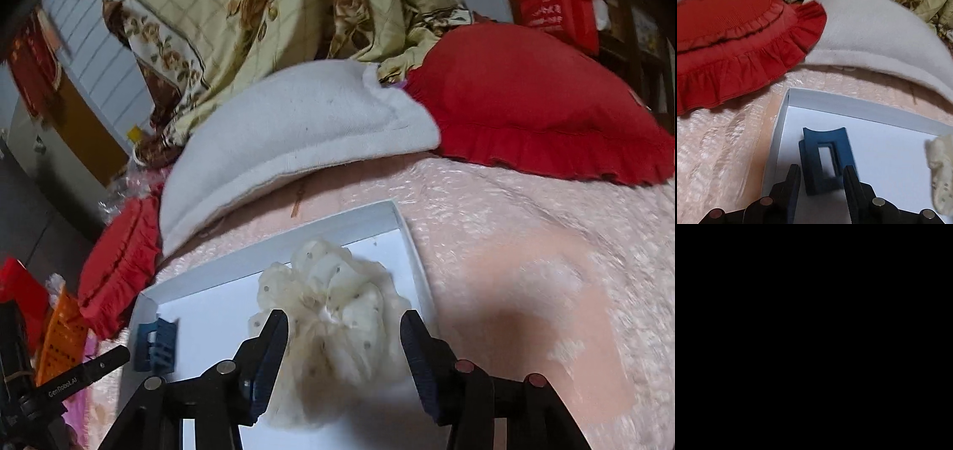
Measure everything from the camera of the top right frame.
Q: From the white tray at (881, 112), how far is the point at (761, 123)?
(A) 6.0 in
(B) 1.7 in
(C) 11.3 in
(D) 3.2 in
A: A
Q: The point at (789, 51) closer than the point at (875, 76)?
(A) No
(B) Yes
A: B
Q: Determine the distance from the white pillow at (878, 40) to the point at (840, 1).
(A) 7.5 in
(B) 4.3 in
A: B
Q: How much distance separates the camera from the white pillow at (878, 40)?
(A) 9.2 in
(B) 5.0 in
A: A
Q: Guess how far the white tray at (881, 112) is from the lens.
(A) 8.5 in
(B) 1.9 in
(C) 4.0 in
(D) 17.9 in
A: A
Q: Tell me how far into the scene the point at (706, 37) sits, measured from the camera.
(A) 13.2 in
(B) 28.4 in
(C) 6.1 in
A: C
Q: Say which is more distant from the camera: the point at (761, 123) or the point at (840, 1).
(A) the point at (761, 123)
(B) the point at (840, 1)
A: B
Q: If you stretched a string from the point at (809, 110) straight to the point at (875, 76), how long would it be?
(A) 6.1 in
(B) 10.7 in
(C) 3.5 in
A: A
